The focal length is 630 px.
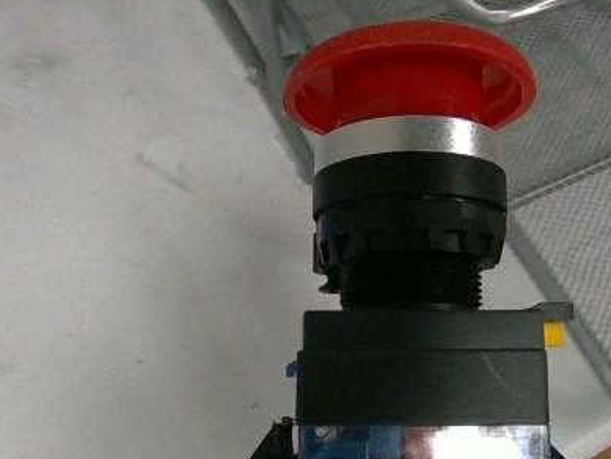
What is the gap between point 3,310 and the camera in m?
0.305

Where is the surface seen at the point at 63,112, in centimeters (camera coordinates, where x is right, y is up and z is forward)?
(-13.7, 6.5, 37.2)

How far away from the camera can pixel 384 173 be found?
0.082m

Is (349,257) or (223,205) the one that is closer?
(349,257)

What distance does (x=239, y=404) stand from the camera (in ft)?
0.937

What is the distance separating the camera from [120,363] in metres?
0.293

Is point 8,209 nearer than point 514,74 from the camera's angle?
No

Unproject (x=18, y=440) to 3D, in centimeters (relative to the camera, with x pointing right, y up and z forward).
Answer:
(-12.6, -9.3, 27.3)

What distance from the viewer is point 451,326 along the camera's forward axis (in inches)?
3.06

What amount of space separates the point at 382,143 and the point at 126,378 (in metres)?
0.241

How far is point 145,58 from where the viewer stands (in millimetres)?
399

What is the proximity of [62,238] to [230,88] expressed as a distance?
0.135 m

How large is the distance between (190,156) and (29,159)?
0.086 meters

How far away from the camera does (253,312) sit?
31.2 cm

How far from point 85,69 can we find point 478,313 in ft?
1.189

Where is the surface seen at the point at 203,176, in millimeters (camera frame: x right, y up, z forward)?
(-56, 28, 355)

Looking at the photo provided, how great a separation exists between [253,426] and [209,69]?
0.223 meters

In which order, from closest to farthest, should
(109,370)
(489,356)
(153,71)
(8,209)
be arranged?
(489,356), (109,370), (8,209), (153,71)

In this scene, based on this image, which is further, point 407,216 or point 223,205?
point 223,205

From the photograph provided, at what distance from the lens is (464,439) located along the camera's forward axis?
0.242 feet

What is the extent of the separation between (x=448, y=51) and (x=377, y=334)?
0.037m

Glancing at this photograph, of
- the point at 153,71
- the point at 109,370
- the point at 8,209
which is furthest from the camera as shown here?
the point at 153,71

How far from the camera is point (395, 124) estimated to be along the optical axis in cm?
8.3
